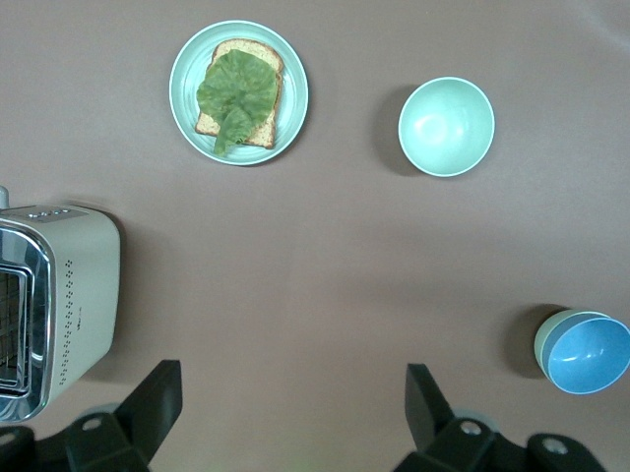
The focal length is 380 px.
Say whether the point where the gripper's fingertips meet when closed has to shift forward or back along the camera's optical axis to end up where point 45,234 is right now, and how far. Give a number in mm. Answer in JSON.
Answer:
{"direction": "forward", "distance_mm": 273}

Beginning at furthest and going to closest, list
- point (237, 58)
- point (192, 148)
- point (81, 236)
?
point (192, 148) > point (237, 58) > point (81, 236)

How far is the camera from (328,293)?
2.042 feet

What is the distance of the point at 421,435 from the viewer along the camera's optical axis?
0.125m

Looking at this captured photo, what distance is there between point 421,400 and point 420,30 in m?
0.576

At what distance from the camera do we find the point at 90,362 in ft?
1.810

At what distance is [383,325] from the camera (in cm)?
63.4

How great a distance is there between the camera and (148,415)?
0.123 metres

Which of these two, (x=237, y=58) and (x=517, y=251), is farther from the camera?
(x=517, y=251)

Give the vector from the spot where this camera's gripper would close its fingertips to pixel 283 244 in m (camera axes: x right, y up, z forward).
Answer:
(-0.044, 0.056, 0.444)

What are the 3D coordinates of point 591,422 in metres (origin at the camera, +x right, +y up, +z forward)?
(0.484, -0.324, 0.672)

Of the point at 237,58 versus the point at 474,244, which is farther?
the point at 474,244

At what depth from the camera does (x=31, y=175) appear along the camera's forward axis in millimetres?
582

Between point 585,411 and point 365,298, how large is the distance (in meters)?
0.447

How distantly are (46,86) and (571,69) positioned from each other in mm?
785

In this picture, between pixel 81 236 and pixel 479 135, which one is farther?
pixel 479 135

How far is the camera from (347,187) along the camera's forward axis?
23.41 inches

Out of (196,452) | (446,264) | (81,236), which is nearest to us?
(81,236)

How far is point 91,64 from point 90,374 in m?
0.497

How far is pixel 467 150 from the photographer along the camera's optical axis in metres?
0.559

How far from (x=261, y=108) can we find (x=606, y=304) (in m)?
0.645

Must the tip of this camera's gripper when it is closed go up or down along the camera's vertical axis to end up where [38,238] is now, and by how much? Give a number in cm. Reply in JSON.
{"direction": "up", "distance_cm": 6.4}

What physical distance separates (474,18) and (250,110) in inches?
14.03

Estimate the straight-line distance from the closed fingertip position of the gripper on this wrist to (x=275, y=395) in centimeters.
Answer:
53.3

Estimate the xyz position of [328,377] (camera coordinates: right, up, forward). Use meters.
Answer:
(0.017, -0.233, 0.648)

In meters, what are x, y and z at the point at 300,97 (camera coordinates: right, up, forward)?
(-0.025, 0.208, 0.555)

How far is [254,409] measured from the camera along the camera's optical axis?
2.153 ft
